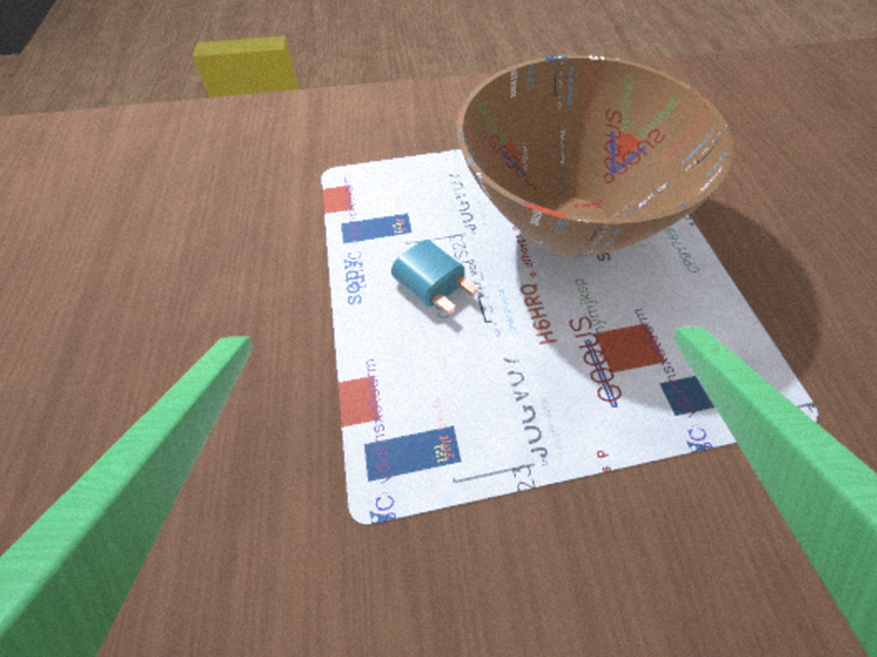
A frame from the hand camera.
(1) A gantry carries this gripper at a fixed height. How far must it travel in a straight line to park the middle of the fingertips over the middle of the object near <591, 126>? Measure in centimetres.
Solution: About 24 cm.
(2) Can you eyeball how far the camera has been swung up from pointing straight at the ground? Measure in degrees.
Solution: About 34°.
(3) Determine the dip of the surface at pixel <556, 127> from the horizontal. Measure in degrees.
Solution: About 58°.
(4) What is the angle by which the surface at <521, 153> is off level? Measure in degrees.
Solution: About 56°.
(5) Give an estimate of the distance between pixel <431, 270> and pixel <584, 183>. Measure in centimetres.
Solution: About 15 cm.
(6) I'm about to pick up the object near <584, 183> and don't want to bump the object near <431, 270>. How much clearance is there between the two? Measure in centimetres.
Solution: About 4 cm.
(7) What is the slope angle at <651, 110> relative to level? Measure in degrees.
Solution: About 64°.
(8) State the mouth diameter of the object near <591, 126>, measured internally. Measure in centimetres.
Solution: About 17 cm.
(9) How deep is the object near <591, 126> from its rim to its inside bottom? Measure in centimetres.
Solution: About 9 cm.
